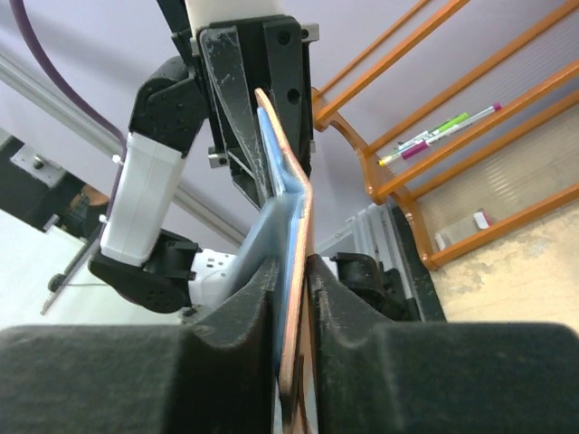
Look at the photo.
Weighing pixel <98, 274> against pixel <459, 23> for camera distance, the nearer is pixel <98, 274>.
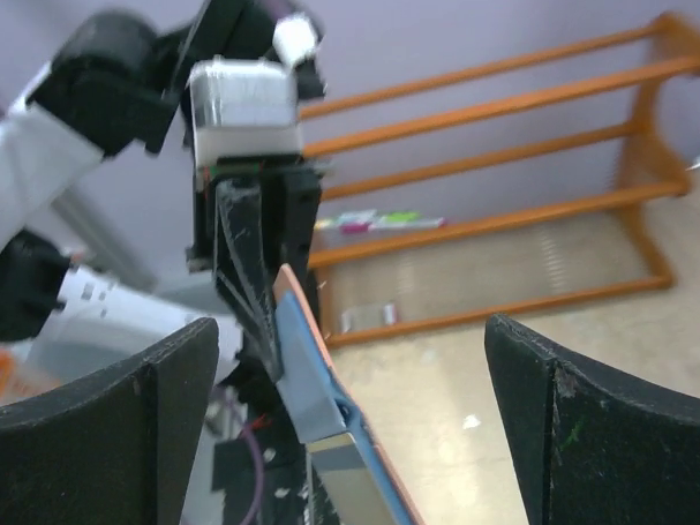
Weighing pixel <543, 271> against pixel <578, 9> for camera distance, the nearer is pixel <578, 9>.
